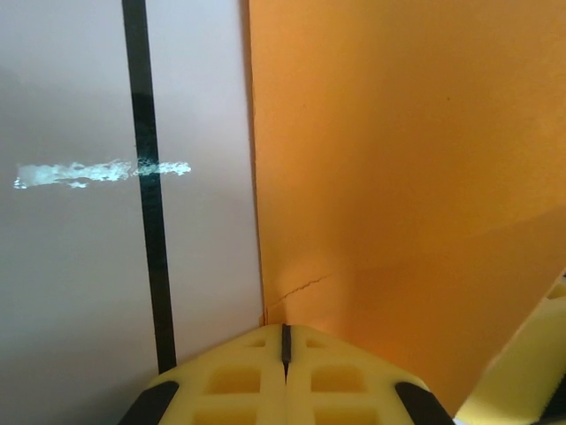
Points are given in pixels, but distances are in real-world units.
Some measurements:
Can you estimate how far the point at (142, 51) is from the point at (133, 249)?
33 millimeters
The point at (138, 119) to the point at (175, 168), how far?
11 millimeters
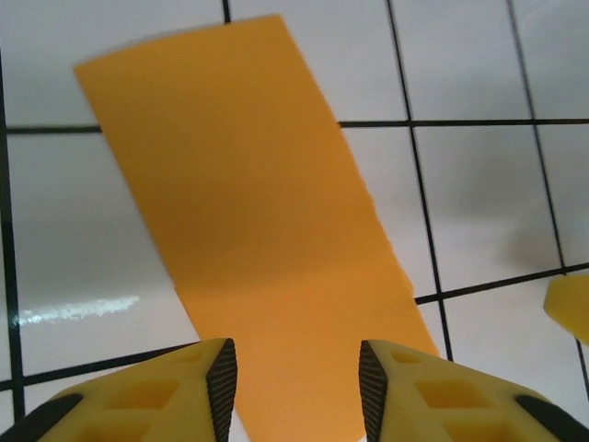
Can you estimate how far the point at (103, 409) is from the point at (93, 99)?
143 millimeters
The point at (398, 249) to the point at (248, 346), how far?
94 millimeters
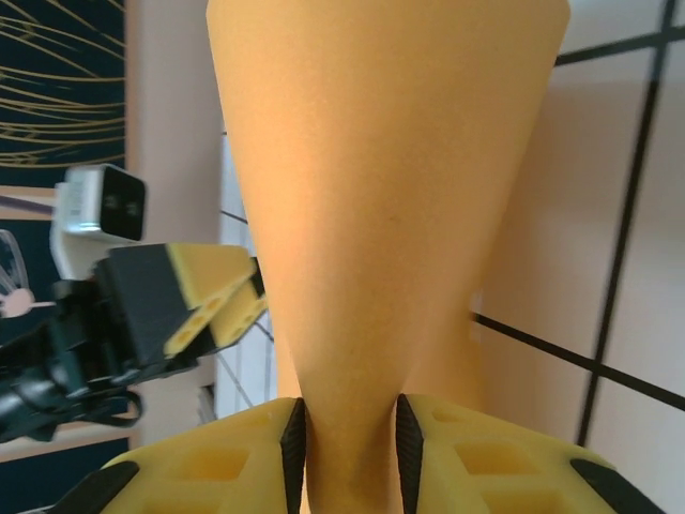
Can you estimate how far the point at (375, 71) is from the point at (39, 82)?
626 millimeters
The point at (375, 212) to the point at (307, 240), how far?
15 millimeters
